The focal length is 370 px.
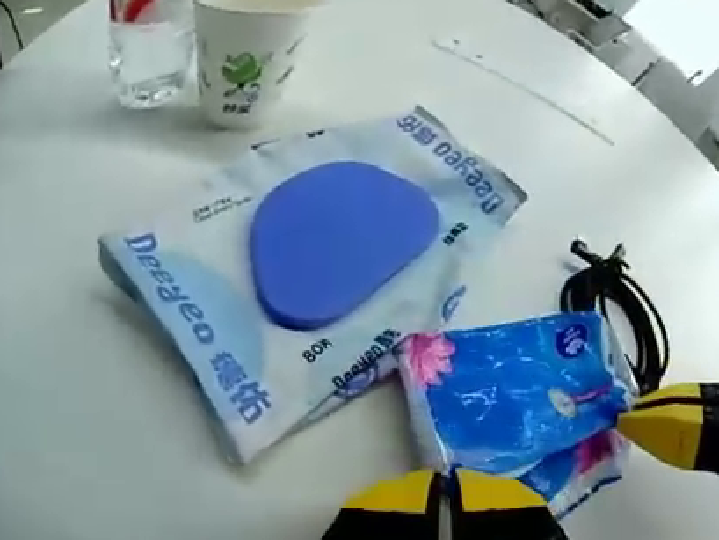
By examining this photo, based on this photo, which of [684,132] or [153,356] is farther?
[684,132]

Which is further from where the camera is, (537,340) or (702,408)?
(537,340)

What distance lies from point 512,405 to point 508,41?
1.882 feet

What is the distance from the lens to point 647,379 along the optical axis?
19.8 centimetres

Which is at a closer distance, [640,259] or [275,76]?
[275,76]

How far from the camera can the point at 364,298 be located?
168 millimetres

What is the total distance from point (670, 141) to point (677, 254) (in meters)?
0.58

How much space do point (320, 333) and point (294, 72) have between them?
20.9cm

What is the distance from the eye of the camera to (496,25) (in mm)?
515

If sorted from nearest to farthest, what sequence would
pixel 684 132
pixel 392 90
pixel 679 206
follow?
pixel 392 90, pixel 679 206, pixel 684 132

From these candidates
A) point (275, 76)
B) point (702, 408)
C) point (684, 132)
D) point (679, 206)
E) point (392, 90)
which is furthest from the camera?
point (684, 132)

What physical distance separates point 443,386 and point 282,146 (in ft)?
0.48

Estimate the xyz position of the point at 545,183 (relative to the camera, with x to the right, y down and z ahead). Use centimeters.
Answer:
(15.5, -7.8, 28.4)

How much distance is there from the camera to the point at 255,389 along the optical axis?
12.9 cm

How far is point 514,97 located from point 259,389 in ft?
1.27

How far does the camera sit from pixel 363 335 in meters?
0.16

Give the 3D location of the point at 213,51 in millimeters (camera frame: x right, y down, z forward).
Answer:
(-81, -111, 158)

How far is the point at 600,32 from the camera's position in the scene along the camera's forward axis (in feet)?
6.82

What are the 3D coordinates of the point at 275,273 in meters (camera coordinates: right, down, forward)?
(-0.036, 0.001, 0.158)

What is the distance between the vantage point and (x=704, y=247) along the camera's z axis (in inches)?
15.26

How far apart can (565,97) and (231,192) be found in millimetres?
477

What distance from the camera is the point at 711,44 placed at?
5.472 feet

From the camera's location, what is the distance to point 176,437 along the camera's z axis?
0.408 feet
